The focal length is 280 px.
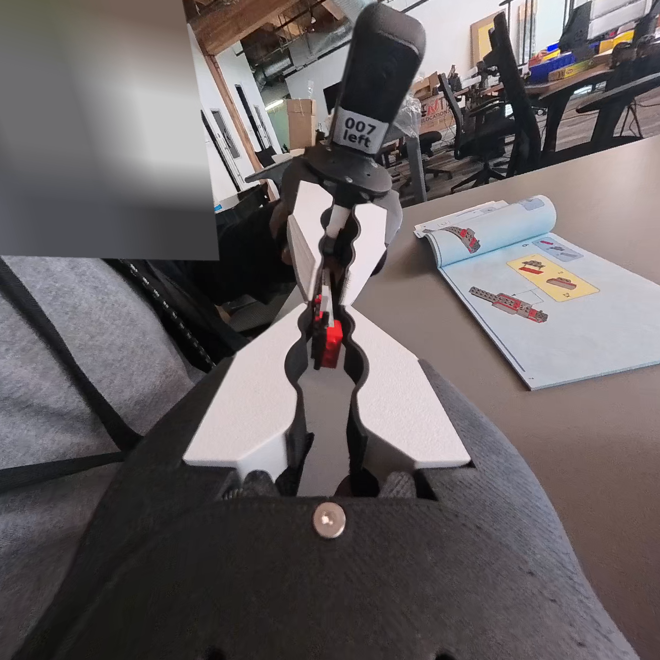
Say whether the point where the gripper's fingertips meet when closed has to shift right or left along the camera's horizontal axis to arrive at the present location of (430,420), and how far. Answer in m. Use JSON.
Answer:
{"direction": "right", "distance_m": 0.029}

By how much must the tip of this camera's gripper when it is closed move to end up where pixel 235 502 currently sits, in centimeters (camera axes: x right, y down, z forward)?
(-1.7, 4.8, -10.0)

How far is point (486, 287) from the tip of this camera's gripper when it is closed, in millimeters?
208

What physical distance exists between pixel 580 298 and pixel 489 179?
10.729 ft

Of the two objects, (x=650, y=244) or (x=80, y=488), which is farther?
(x=650, y=244)

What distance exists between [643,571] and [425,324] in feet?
0.64

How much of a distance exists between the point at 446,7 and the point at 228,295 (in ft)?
24.08

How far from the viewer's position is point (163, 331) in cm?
25.3

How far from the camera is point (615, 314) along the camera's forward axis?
207 millimetres

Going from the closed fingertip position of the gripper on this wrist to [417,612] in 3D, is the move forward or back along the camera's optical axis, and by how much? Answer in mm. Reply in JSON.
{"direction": "back", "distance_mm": 112}

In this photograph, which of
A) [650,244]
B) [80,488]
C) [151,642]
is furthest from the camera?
[650,244]

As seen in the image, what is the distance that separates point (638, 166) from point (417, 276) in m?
0.33

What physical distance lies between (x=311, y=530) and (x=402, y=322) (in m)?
0.25

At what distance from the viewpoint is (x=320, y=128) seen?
4.77m

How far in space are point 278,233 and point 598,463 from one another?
0.830 feet

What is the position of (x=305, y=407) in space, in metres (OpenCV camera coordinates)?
(-0.022, 0.069, 0.245)

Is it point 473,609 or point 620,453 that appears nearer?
point 473,609

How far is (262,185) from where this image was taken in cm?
224.5

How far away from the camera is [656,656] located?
97 millimetres

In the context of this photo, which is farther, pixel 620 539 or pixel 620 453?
pixel 620 453

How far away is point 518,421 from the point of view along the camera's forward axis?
0.17m

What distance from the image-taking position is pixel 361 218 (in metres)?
0.20

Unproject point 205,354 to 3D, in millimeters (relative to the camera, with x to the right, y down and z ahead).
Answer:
(-130, 25, 287)

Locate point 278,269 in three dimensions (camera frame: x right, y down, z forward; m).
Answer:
(-0.060, -0.071, 0.324)

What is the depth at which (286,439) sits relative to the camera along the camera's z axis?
0.228 ft

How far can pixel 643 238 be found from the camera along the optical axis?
0.855 feet

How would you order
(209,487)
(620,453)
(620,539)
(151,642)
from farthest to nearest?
(620,453) > (620,539) > (209,487) > (151,642)
